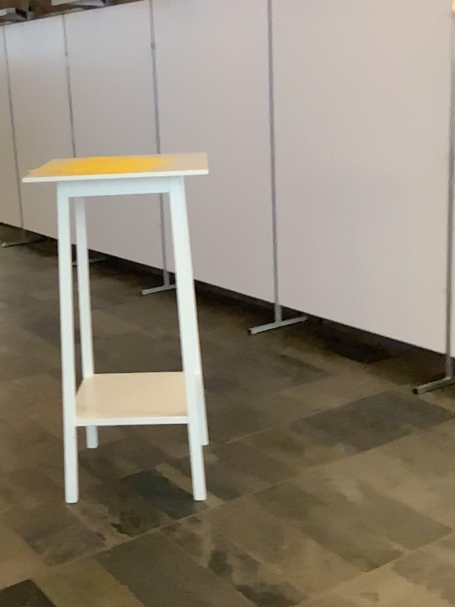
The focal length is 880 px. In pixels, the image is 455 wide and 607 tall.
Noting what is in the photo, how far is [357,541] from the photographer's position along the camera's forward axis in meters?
2.82

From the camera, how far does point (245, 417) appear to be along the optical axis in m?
3.83

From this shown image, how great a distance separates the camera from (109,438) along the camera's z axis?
365 centimetres

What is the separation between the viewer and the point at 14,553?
279 centimetres

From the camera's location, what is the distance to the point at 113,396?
3.14m

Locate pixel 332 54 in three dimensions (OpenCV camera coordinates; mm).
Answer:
(518, -1232, 4326)

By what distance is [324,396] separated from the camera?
4.01 meters

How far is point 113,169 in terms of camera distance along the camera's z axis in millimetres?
3000

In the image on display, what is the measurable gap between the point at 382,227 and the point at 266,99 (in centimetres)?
102

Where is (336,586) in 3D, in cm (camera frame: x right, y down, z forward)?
(31, 82, 258)

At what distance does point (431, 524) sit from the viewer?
9.55 ft

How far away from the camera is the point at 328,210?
458 cm

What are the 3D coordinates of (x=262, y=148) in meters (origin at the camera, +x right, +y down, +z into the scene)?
(0.19, -0.86, 4.86)
